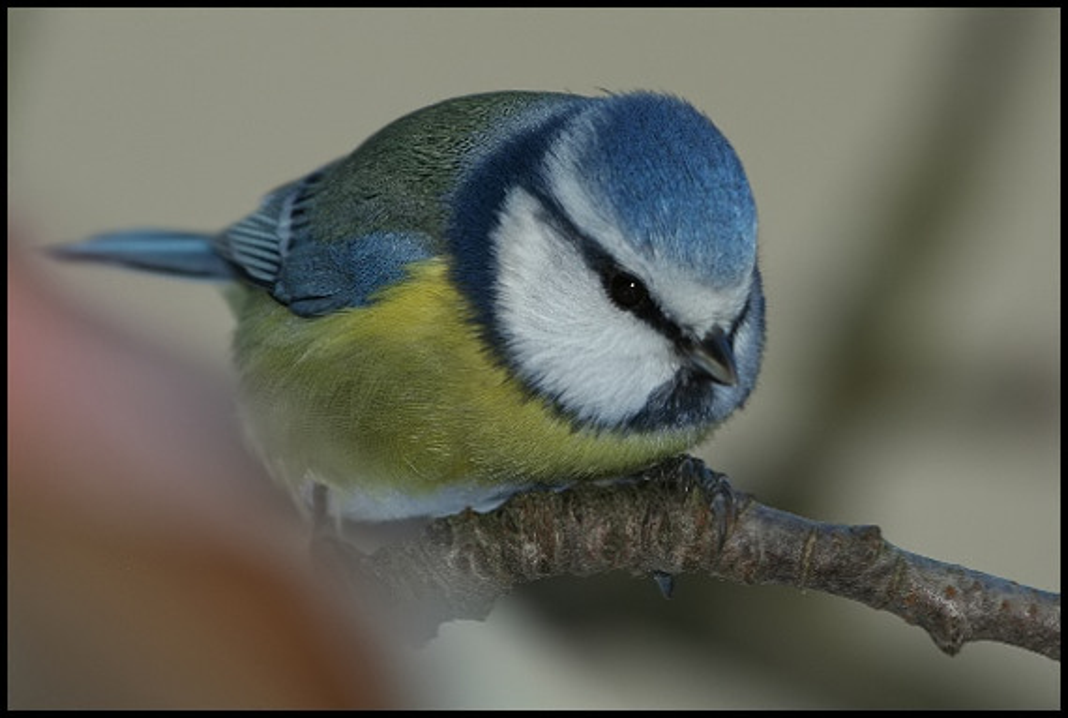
Input: how wide the bird at <488, 299> is? Measure in mm. Leave out the unit.
Output: 53
